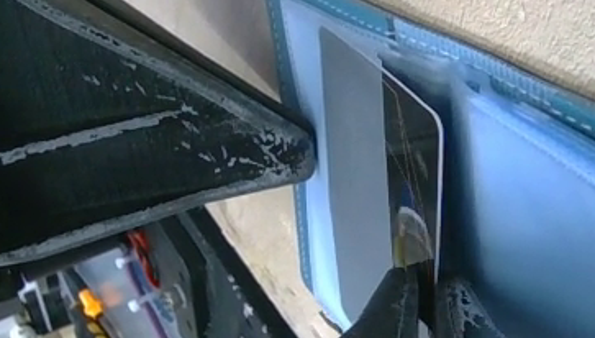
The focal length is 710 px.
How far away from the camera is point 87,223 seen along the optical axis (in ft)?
0.585

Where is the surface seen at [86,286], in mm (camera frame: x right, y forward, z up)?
(-193, 720, -110)

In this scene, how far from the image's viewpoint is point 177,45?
0.588 ft

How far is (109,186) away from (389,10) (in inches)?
3.21

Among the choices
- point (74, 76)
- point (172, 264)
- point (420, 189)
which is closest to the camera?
point (420, 189)

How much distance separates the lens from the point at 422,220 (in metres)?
0.144

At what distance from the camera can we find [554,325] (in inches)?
4.68

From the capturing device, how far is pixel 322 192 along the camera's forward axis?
195mm

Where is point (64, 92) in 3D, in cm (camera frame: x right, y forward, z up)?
(-5.0, 17.1, 1.7)

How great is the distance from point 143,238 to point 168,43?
0.238 metres

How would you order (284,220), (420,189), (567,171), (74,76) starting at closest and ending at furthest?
(567,171)
(420,189)
(74,76)
(284,220)

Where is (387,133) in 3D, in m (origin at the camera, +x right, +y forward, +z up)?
(0.019, 0.148, 0.007)

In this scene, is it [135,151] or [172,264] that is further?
[172,264]

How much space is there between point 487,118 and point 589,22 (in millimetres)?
26

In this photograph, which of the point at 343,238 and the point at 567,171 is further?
the point at 343,238

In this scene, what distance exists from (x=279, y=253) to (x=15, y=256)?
0.106 meters

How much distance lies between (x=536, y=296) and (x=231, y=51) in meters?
0.138

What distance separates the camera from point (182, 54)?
177 millimetres

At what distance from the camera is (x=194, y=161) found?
0.182 m

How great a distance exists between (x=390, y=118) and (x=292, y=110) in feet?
0.156

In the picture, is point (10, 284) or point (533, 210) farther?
point (10, 284)

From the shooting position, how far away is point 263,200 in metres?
0.258

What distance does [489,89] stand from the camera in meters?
0.120
